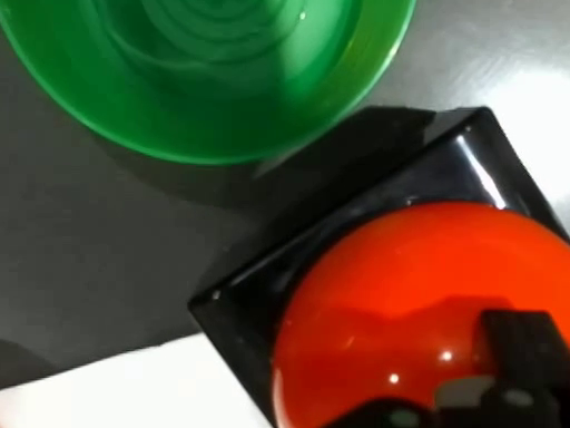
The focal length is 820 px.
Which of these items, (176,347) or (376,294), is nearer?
(376,294)

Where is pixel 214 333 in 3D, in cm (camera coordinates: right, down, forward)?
(-1.9, 3.3, 22.3)

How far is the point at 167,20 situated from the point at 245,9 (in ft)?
0.08

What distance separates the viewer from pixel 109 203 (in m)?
0.29

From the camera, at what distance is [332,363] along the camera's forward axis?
0.18 metres

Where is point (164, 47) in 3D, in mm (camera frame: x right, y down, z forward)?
(-39, -54, 281)

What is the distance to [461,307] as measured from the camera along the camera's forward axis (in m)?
0.17

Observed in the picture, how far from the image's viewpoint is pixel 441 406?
0.14m

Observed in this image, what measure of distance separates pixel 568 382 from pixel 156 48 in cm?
19.3

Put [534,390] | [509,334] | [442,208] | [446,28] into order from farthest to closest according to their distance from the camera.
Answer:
[446,28] → [442,208] → [509,334] → [534,390]

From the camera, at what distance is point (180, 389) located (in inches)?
11.79

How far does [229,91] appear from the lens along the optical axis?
0.28 m

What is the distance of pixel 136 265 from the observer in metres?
0.29

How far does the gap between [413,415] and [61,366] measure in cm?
21.0

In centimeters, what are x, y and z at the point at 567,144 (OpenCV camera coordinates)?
(10.0, -2.5, 28.2)

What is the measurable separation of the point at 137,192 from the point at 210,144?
5.2 cm

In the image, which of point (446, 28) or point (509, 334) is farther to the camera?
point (446, 28)

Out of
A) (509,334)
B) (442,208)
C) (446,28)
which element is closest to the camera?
(509,334)

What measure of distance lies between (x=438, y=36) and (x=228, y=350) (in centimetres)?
13.3

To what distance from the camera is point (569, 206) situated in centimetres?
28.5

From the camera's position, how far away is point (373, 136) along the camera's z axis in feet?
0.94

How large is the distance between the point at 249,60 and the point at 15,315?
122 millimetres

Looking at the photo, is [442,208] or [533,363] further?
[442,208]
